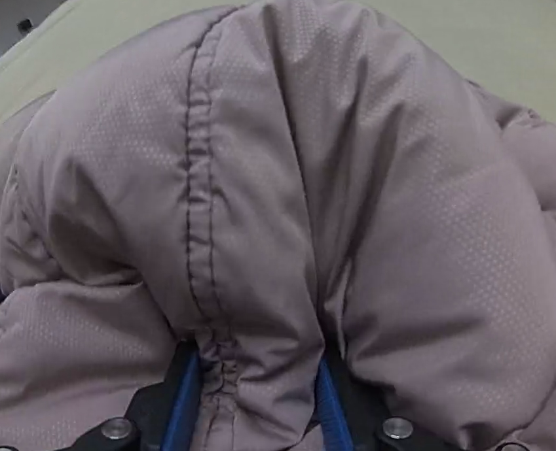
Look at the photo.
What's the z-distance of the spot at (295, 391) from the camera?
It's about 9.9 centimeters away.

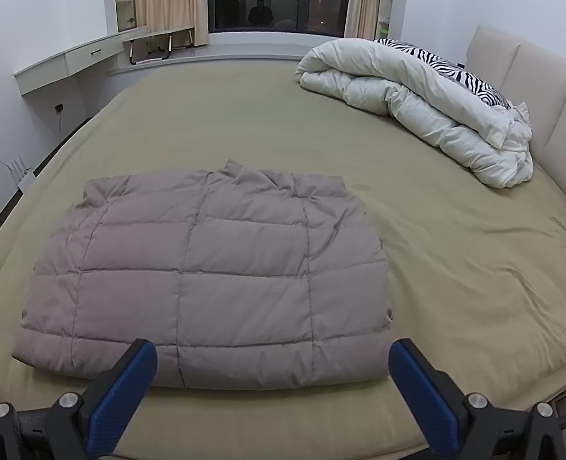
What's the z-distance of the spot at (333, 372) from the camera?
It's about 25.2 centimeters away.

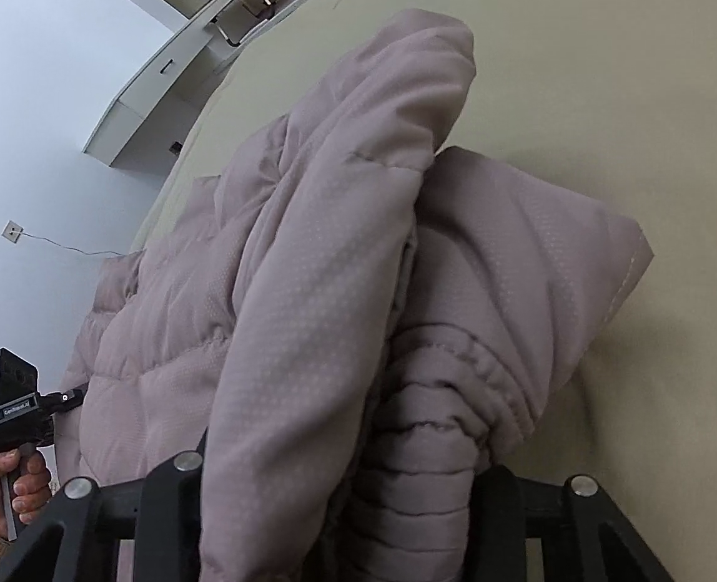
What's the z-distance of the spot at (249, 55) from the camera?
It's about 107.3 centimeters away.

